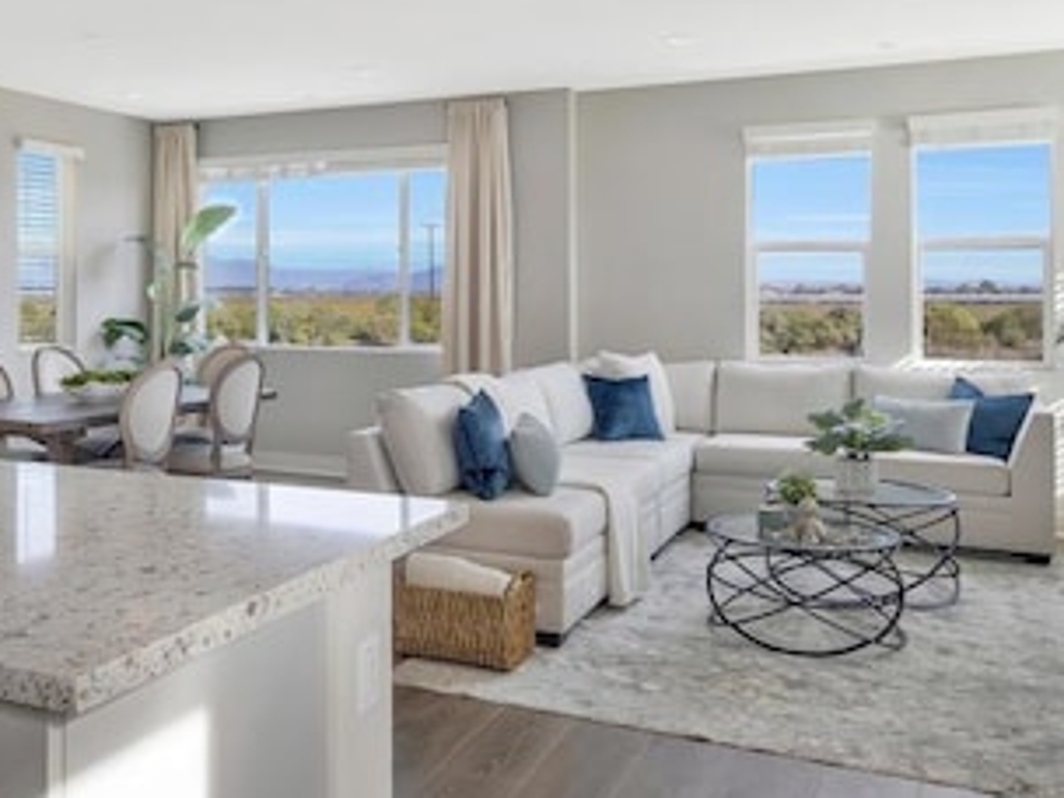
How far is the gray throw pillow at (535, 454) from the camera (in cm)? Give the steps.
Endpoints: (534, 416), (534, 496)
Physical size ≈ 31.4 cm
Size in pixels = 496 - 416 = 80 px
Focal length ≈ 1240 px
Distance from the camera = focal length * physical size / size in pixels = 1240 * 31.4 / 80 = 486.7 cm
